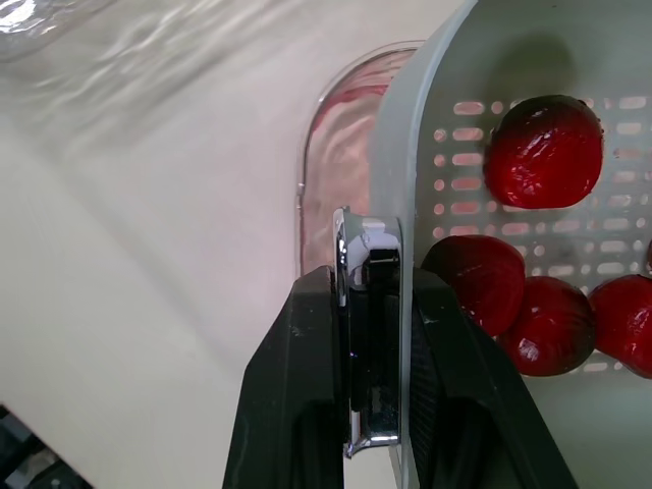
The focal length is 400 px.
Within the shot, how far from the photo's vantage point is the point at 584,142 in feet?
0.373

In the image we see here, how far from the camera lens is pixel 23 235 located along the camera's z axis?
0.640 feet

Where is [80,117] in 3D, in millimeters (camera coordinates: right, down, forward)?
(-117, -62, 187)

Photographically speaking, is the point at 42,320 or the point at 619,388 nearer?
the point at 619,388

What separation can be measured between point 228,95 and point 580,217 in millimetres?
161

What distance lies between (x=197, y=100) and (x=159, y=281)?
0.094m

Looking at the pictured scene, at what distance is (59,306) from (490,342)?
0.715ft

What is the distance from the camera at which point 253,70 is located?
192 mm

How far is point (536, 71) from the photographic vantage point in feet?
0.397

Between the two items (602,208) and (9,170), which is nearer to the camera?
(602,208)

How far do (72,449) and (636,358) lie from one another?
10.82 inches

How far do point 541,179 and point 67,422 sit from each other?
0.854 ft

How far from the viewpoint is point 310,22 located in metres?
0.190

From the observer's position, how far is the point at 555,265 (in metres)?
0.140

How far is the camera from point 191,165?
7.81 inches

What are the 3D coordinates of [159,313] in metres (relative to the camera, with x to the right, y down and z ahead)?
(-0.090, 0.035, 0.213)

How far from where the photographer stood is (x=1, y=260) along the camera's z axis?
0.196 m

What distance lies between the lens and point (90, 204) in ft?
0.644

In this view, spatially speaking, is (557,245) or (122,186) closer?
(557,245)

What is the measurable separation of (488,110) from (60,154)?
0.626 ft

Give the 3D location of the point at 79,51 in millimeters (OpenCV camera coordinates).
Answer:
(-114, -90, 181)
